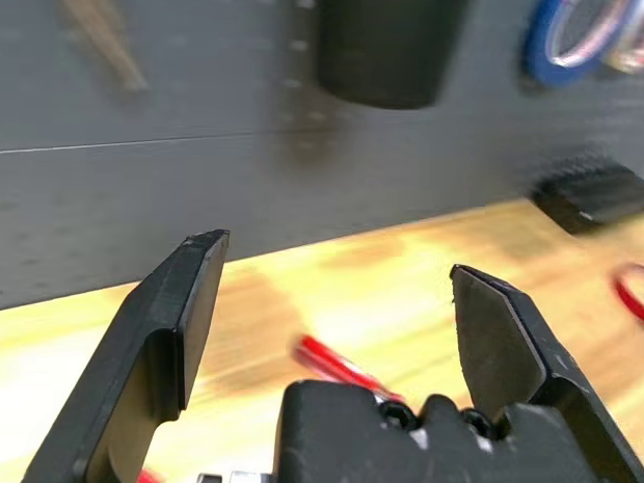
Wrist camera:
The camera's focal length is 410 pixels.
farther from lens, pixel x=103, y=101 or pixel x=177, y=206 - pixel x=177, y=206
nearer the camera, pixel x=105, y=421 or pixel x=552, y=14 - pixel x=105, y=421
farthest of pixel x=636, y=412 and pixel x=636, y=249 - pixel x=636, y=249
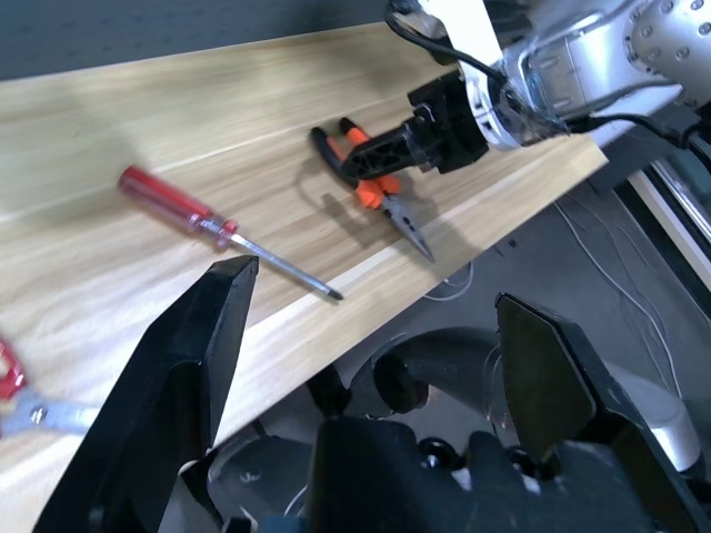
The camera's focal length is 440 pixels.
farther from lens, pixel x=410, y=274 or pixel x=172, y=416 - pixel x=410, y=274
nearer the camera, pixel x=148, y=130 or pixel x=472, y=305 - pixel x=148, y=130
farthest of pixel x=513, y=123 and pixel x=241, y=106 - pixel x=241, y=106
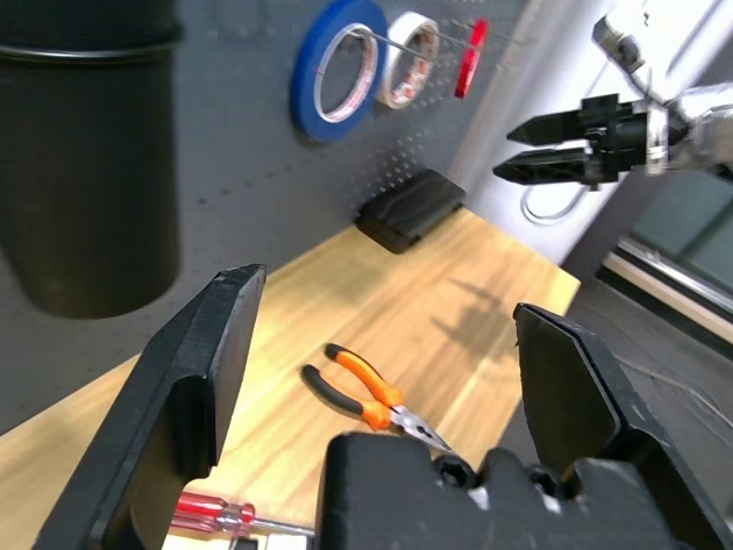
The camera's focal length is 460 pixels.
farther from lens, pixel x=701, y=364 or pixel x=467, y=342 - pixel x=701, y=364
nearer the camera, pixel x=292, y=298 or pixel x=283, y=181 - pixel x=283, y=181
